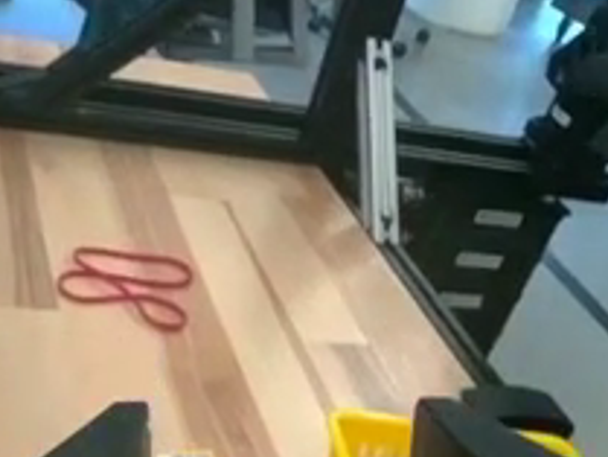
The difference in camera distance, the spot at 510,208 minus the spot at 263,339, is 31.0 cm.
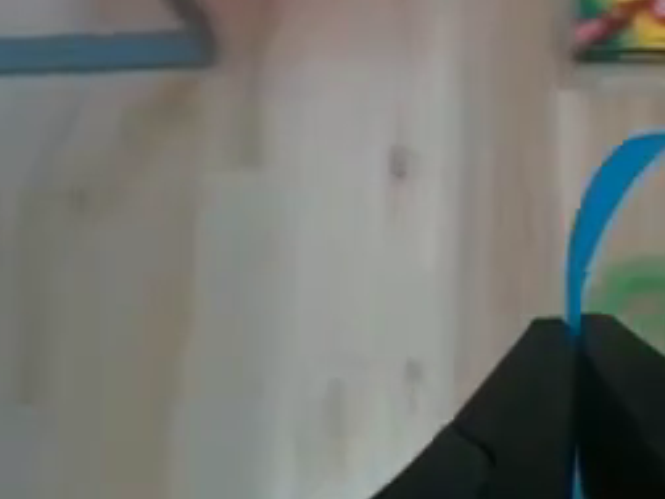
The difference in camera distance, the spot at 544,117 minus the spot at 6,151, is -5.0 cm.
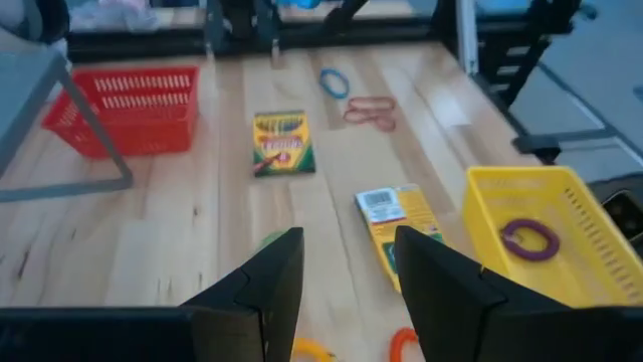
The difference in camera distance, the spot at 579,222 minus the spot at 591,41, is -222.6 cm.
